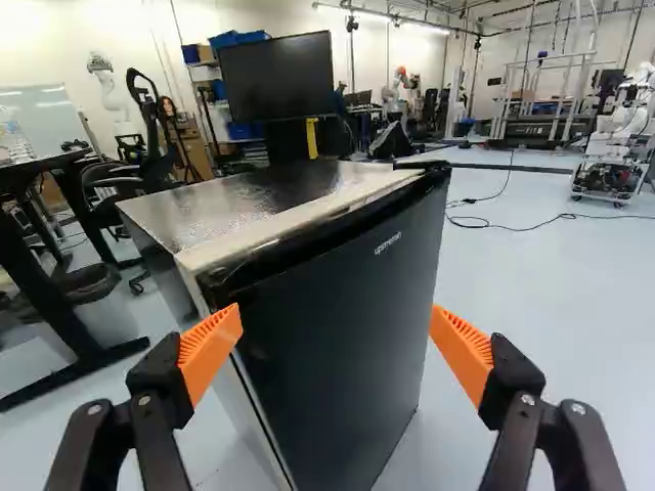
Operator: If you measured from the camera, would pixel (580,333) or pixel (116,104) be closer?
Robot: pixel (580,333)
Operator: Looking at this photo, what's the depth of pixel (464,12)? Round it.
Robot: 6.2 metres
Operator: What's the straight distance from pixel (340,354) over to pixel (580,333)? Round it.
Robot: 1.3 metres
